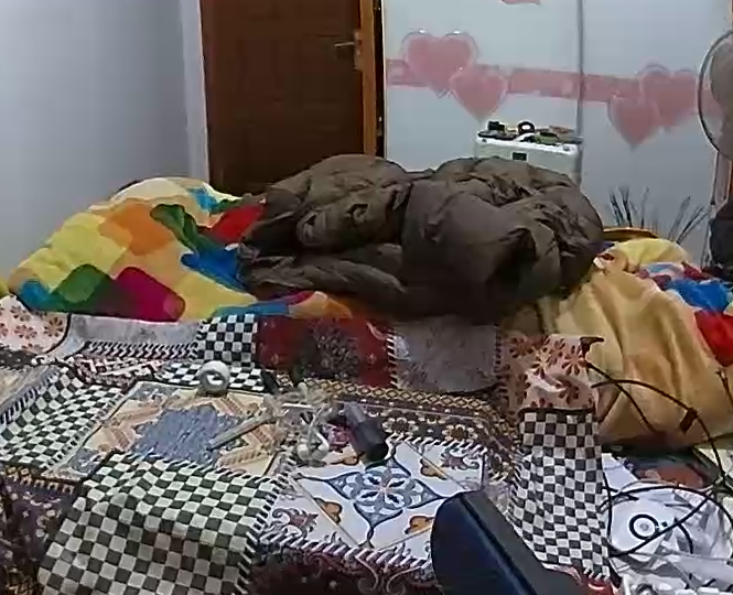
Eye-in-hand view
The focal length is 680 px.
Q: Which one is more in the foreground, the spot at pixel (119,176) or the spot at pixel (349,508)?
A: The spot at pixel (349,508), by the look of it.
Q: If you measured from the camera, would the spot at pixel (426,579) or the spot at pixel (203,44) be closer?
A: That's the spot at pixel (426,579).
Q: Looking at this photo, what's the depth of the spot at pixel (297,168)?
A: It's 3.31 meters away.
Q: Next: the spot at pixel (215,118) or the spot at pixel (677,430), which is closer to the camera?
A: The nearer one is the spot at pixel (677,430).
